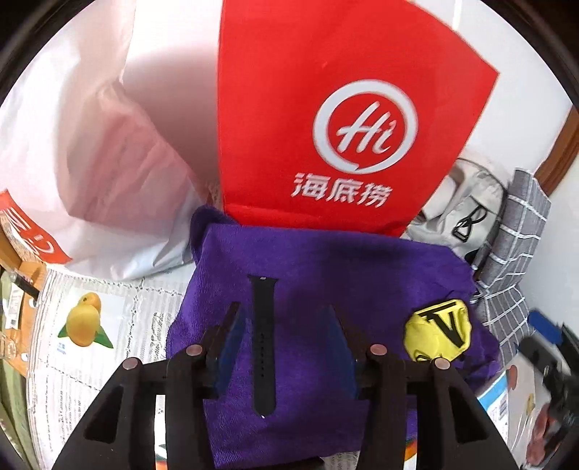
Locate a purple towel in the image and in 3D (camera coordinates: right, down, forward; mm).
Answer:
(344, 275), at (65, 27, 242)

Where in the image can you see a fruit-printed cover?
[83,322]

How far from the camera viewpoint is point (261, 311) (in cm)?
20.5

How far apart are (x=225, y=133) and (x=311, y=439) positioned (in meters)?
0.24

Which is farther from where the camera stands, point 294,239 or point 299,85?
point 294,239

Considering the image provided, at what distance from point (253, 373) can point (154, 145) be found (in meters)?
0.21

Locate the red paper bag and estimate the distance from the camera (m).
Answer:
(344, 127), 0.142 m

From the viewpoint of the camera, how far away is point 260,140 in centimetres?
15.4

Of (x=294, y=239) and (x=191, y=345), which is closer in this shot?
(x=191, y=345)

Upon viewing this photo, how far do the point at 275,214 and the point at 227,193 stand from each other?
0.05 m

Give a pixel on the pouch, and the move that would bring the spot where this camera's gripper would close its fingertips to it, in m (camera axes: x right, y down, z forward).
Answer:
(438, 333), offset (0.176, 0.060, 0.069)

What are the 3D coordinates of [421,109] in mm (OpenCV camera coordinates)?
(105, -110, 122)

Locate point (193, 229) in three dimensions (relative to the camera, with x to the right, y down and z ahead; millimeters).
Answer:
(-94, -22, 210)

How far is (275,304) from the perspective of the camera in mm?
214

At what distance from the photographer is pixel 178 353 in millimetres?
72

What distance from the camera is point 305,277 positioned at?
23.4cm

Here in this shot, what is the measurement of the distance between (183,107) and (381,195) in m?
0.24

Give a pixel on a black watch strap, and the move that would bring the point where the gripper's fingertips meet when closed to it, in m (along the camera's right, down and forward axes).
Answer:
(264,344), offset (-0.019, 0.049, 0.058)

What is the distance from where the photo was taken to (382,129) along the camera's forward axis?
14.1cm

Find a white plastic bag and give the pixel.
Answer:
(91, 163)

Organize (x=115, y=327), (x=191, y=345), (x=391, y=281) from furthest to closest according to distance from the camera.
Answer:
(x=391, y=281)
(x=115, y=327)
(x=191, y=345)

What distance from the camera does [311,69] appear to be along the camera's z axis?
0.11m

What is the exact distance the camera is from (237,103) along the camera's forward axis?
0.13 meters
